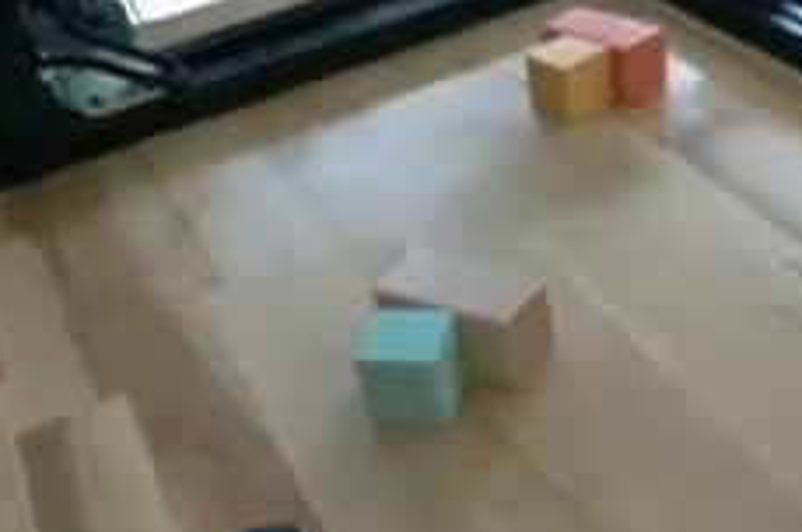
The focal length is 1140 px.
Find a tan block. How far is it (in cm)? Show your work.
Position in the image: (495, 299)
Opposite edges: (410, 253), (547, 362)
Apparent span = sqrt((547 - 410)^2 + (362 - 253)^2) = 175 px
True span: about 6.9 cm
Depth = focal length * true span / apparent span = 1140 * 6.9 / 175 = 44.9 cm
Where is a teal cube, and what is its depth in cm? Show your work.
Position in the image: (408, 351)
Opposite edges: (409, 309), (409, 425)
Apparent span = 425 - 309 = 116 px
True span: about 4.1 cm
Depth = focal length * true span / apparent span = 1140 * 4.1 / 116 = 40.3 cm
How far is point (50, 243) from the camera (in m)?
0.551
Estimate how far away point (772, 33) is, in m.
0.593
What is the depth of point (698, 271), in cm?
45.9
